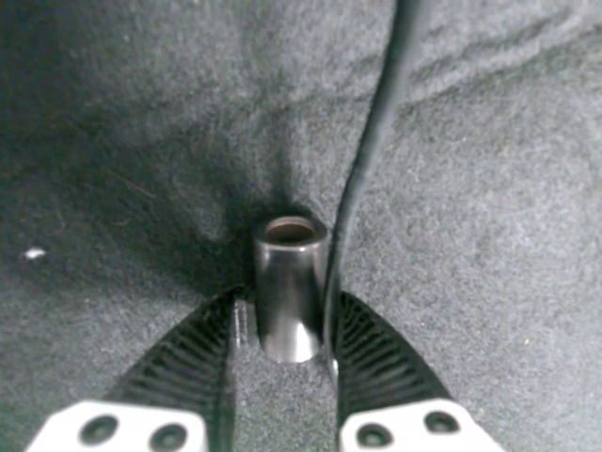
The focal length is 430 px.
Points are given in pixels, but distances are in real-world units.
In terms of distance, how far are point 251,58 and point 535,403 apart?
196 mm

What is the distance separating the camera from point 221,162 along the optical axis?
5.27 inches

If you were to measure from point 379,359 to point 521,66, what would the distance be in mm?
100

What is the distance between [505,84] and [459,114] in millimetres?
16

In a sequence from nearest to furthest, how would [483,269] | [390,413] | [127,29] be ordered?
[390,413] → [127,29] → [483,269]

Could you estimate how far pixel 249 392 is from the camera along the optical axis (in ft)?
0.563

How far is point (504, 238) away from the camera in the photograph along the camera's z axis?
162 millimetres

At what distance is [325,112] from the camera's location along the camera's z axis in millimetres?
131

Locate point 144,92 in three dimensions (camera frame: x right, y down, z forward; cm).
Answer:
(-4.4, -3.6, 12.4)

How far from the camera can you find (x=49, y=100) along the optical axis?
124mm

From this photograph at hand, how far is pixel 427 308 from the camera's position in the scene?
176 mm

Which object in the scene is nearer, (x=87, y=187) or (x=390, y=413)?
(x=390, y=413)

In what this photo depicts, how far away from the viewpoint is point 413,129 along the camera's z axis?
5.57 inches

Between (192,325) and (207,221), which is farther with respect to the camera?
(207,221)

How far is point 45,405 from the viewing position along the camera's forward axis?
6.80 inches

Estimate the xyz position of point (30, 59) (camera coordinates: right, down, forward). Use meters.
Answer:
(-0.074, -0.044, 0.119)

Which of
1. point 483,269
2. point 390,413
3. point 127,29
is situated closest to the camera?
point 390,413

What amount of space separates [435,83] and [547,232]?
7.4 cm

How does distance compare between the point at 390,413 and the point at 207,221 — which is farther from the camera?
the point at 207,221

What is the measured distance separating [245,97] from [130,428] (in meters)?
0.090

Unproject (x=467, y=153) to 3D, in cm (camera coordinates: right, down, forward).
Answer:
(5.8, -2.2, 14.5)

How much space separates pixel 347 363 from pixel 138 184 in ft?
0.279

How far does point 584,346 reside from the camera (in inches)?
7.22
